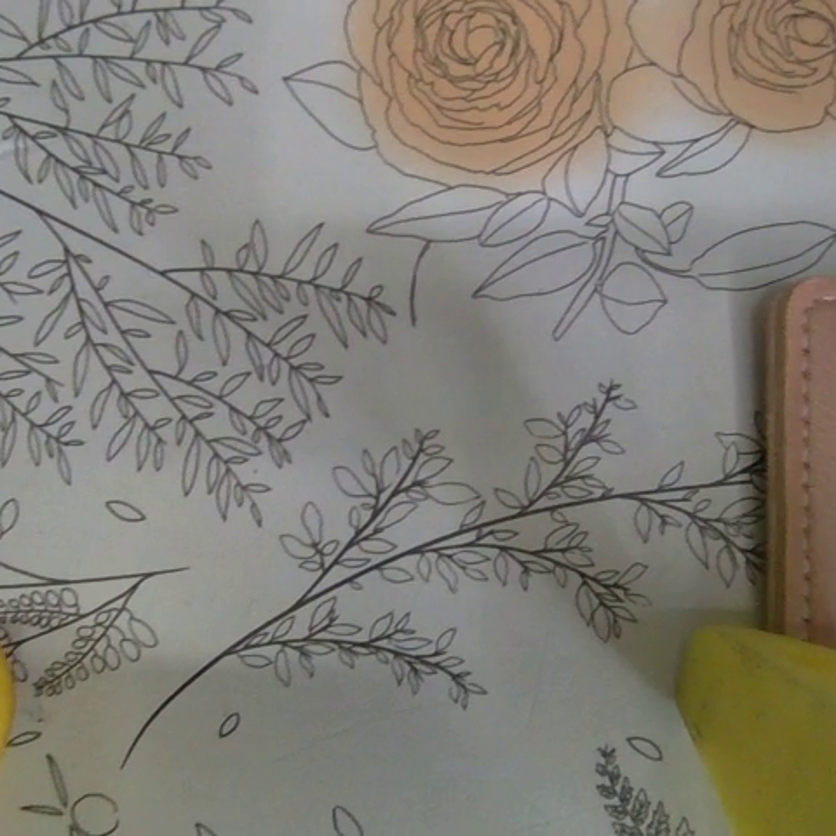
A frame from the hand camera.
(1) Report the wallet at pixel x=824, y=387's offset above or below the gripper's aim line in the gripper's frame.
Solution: 3.5 centimetres up
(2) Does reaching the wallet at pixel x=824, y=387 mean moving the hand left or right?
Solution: right
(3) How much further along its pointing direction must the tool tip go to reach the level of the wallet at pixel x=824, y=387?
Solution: around 1.6 centimetres
